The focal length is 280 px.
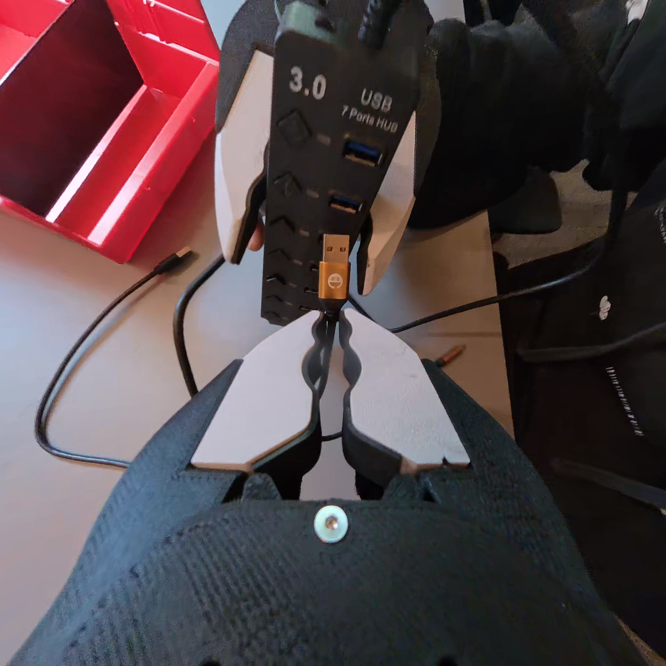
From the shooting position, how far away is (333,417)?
0.819 feet

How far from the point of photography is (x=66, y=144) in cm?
25.5

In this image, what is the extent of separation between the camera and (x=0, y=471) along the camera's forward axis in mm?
225

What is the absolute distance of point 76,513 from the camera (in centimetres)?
22.3

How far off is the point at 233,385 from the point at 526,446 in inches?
10.94

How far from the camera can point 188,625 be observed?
0.039 meters

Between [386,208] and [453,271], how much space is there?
17.5cm

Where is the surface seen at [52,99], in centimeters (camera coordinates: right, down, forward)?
(-23.1, -19.3, 23.0)

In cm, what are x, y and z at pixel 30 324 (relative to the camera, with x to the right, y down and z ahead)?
(-26.8, -0.7, 24.7)

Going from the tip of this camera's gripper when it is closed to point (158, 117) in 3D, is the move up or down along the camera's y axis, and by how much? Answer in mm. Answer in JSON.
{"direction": "up", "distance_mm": 217}

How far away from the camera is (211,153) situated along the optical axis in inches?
11.49

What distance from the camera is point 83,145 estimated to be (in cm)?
27.0

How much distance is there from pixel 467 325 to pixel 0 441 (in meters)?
0.417

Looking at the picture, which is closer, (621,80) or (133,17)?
(621,80)

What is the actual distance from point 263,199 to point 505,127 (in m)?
0.248

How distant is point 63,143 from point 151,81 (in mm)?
112

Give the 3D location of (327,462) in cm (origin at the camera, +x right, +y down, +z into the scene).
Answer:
(-0.5, 11.2, 24.2)

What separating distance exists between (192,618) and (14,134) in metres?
0.348

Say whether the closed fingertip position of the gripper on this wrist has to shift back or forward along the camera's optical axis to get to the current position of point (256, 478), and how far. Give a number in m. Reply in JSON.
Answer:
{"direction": "back", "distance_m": 0.084}

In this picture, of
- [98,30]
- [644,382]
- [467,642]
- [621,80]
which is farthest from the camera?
[98,30]

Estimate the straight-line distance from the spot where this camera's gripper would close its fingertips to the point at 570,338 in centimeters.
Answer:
22.3

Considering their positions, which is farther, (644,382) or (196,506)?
(644,382)

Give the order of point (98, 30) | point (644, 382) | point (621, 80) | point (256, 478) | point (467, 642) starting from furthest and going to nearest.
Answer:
point (98, 30) → point (621, 80) → point (644, 382) → point (256, 478) → point (467, 642)

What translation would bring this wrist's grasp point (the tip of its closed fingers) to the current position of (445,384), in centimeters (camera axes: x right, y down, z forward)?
(3.5, 2.5, -5.9)

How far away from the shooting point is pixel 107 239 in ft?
0.696

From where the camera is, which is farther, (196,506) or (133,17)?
(133,17)

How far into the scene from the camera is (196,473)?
0.201 ft
